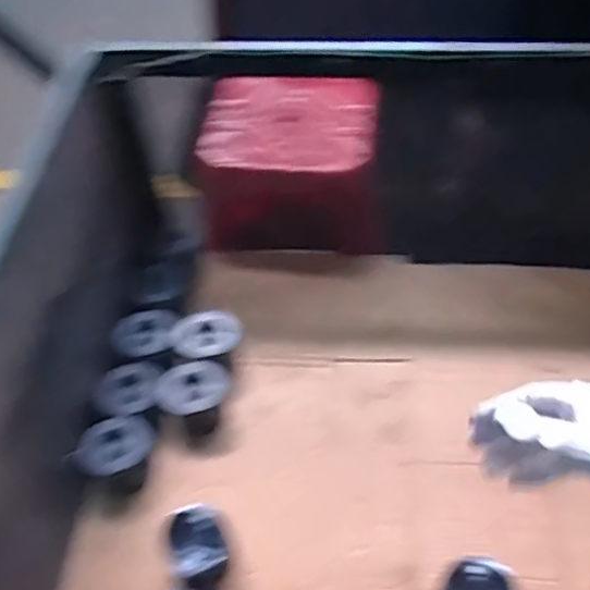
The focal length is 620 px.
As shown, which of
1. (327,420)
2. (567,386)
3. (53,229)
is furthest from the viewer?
(327,420)

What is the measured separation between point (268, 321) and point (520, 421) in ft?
2.382

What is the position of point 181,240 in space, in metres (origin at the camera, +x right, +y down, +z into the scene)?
(-0.197, -0.094, 1.080)

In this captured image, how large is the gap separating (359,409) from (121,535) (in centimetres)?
40.1

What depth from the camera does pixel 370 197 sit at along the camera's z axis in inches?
57.68

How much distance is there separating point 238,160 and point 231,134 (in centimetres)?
4.8

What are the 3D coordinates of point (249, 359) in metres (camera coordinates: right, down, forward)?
(-0.073, 0.105, 0.994)

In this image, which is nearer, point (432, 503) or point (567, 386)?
point (567, 386)

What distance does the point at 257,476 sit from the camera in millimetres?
885

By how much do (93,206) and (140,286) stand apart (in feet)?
0.647

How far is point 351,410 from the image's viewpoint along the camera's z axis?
3.134ft

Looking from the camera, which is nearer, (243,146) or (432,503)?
(432,503)

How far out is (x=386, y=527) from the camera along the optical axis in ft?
2.711

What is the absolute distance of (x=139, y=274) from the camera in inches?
40.17

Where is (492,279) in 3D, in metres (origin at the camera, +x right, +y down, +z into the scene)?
(0.346, -0.026, 1.103)

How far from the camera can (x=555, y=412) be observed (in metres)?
0.420

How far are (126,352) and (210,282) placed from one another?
220 mm

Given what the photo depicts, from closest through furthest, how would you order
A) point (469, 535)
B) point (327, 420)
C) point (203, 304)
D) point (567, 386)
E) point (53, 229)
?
point (567, 386) → point (53, 229) → point (469, 535) → point (327, 420) → point (203, 304)

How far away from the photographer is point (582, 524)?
2.735 feet

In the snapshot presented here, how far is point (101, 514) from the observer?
0.874m

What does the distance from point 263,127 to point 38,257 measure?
0.547m

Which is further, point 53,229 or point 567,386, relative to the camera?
point 53,229

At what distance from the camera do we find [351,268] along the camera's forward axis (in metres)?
1.112
